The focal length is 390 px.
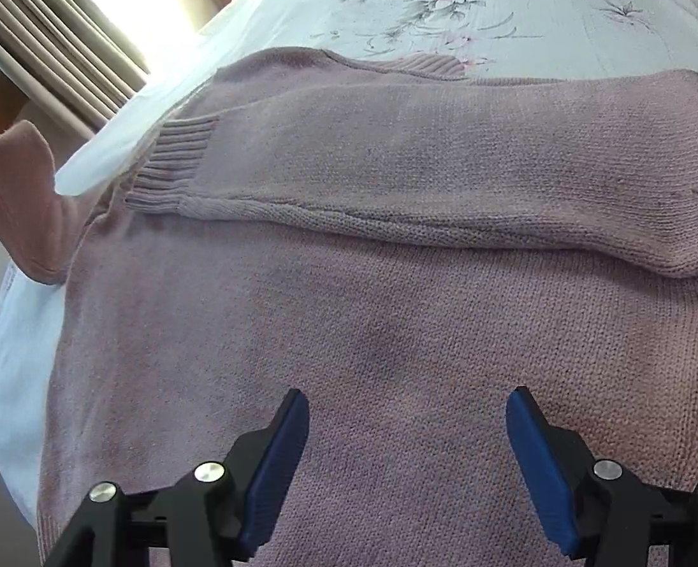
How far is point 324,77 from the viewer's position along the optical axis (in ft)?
0.968

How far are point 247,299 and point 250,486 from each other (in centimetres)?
13.8

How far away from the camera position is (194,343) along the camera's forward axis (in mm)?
217

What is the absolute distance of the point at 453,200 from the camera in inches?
6.77

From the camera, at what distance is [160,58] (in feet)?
3.811

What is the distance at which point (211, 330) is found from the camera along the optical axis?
0.213 meters

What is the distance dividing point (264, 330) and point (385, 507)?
0.335 feet

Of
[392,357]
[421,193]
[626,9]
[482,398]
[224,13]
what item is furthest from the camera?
[224,13]

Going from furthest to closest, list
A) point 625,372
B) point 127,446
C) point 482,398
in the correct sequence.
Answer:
point 127,446 > point 482,398 > point 625,372

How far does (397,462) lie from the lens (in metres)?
0.138

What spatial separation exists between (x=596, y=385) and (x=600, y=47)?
1.576 feet

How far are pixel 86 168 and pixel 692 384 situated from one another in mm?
693

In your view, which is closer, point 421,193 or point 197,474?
point 197,474

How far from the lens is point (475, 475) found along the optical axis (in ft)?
0.396

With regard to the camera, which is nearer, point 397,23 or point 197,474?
point 197,474

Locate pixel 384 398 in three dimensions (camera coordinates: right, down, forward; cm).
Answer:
(1.3, 4.6, 15.1)

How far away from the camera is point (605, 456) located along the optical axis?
9.6cm

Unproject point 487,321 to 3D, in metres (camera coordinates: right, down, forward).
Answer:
(0.053, 0.015, 0.144)

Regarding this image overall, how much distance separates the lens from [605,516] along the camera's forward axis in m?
0.054

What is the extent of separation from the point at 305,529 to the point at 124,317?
7.92 inches

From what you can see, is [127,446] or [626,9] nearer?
[127,446]

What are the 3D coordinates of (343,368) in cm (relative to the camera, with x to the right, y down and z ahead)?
(-0.3, 3.6, 16.5)
